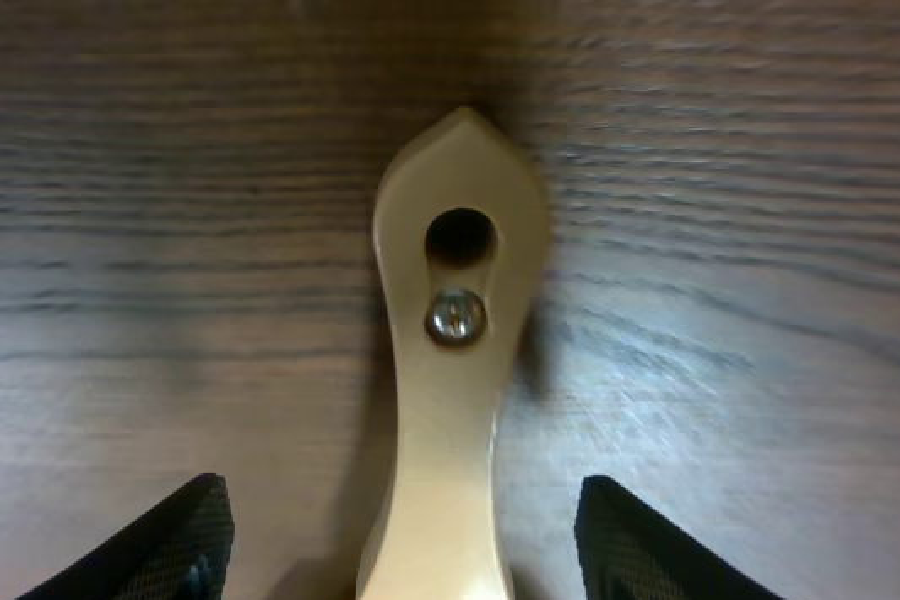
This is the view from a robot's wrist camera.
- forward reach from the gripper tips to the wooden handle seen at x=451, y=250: 0.7cm
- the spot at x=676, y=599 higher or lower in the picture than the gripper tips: lower
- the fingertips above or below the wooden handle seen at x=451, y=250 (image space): below
